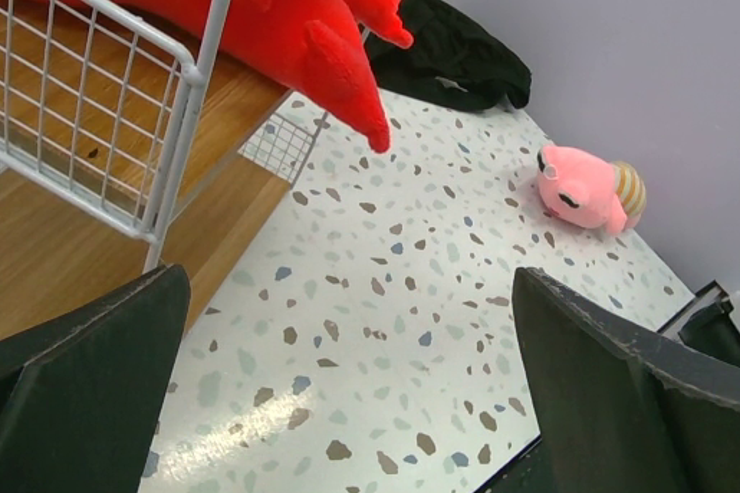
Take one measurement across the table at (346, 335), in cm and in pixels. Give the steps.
Real span ≈ 28.5 cm
Edge pixels: (257, 234), (479, 485)
Span in the image = sqrt((479 - 257)^2 + (485 - 234)^2) = 335 px
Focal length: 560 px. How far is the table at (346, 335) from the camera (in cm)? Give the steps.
Depth = focal length * real span / span in the image = 560 * 28.5 / 335 = 47.6 cm
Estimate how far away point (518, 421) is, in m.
0.506
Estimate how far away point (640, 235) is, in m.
0.870
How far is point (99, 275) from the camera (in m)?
0.413
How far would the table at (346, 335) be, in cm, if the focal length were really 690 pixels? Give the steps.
Depth = focal length * real span / span in the image = 690 * 28.5 / 335 = 58.7 cm
